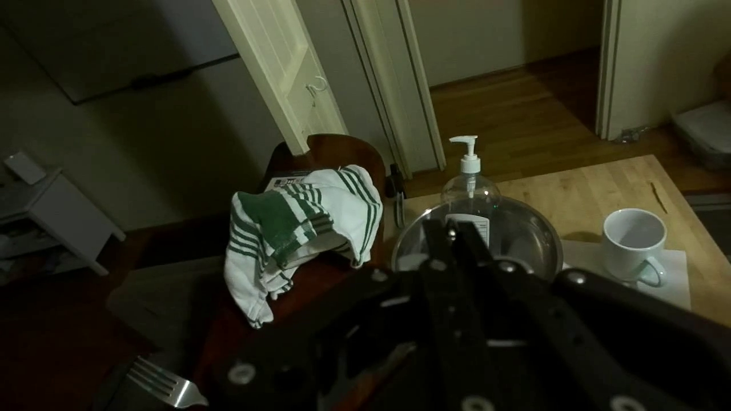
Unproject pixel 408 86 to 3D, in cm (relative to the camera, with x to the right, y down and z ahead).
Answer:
(19.9, -61.4, 213.6)

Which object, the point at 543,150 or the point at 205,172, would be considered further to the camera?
the point at 205,172

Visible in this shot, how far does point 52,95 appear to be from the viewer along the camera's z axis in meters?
2.192

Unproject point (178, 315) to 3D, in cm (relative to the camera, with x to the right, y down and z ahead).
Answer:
(-62.3, 35.8, 137.2)

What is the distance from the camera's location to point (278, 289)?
64.8 centimetres

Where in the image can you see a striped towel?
(342,211)

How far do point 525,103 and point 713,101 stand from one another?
91.0cm

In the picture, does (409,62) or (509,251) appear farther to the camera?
(409,62)

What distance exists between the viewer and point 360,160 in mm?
869

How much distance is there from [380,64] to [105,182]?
6.107 ft

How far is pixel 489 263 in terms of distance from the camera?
131 millimetres

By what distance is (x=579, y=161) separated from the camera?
212.0 centimetres

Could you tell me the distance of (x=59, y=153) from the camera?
2.459m

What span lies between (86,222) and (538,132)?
2788 mm

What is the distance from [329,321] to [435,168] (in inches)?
96.00

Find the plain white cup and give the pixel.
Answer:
(634, 242)

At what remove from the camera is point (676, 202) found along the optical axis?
0.760 metres

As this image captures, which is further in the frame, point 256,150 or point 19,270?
point 19,270

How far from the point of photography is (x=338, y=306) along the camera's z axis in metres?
0.106
